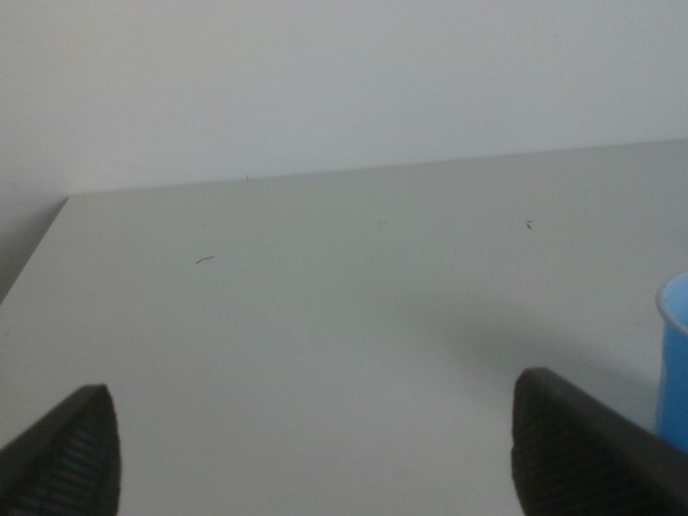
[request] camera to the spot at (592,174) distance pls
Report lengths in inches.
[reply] Seen from the camera, the spot at (592,174) lies at a depth of 24.8 inches.
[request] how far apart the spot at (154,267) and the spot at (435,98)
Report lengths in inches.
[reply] The direct distance between the spot at (154,267) and the spot at (435,98) works out to 12.4 inches.
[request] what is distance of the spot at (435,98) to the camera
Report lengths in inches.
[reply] Looking through the camera, the spot at (435,98) is about 25.0 inches away.
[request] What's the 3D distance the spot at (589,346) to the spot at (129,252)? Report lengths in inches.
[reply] The distance separating the spot at (589,346) and the spot at (129,252) is roughly 13.9 inches.
